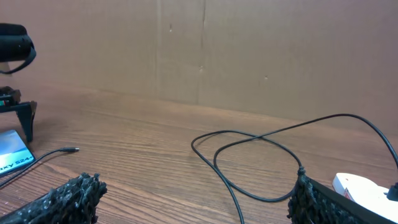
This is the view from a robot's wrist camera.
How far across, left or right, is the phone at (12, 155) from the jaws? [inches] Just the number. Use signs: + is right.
-13.7

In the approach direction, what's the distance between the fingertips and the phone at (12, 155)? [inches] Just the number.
9.1

